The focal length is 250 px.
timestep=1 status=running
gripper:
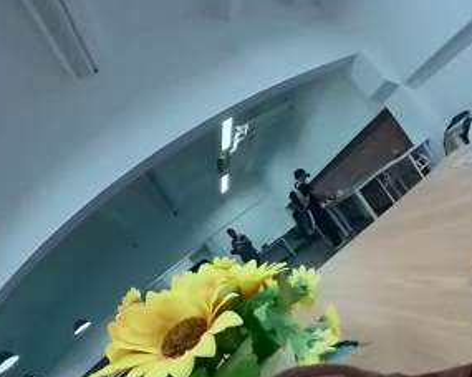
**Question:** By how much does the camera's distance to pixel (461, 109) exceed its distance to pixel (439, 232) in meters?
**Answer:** 1.98 m

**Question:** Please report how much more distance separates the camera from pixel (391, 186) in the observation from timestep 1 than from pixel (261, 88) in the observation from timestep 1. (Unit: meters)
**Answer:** 0.91 m

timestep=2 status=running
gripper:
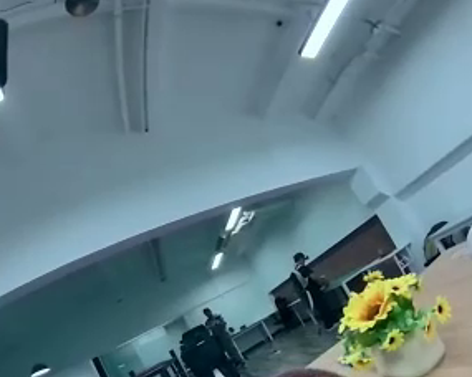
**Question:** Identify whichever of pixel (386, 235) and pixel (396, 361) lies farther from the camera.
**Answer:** pixel (386, 235)

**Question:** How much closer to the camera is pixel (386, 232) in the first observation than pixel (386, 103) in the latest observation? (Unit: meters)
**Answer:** 2.64 m

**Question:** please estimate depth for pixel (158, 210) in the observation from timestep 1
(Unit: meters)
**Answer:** 5.09 m

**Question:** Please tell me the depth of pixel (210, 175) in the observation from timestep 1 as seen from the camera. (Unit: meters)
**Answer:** 5.41 m

